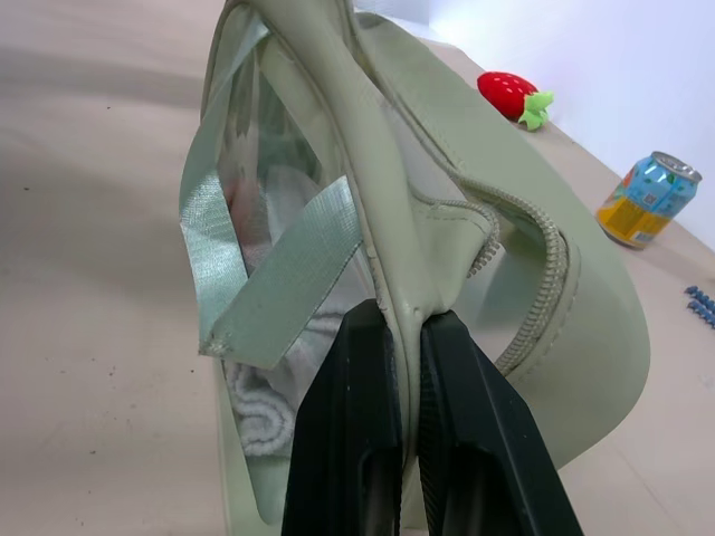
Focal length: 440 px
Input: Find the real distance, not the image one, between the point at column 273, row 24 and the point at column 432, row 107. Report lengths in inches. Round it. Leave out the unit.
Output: 2
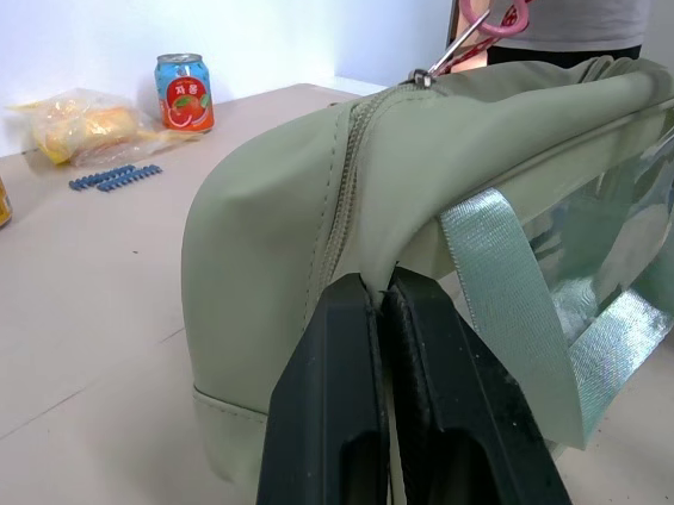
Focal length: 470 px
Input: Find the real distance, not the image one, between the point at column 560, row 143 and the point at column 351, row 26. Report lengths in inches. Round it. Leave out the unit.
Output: 33
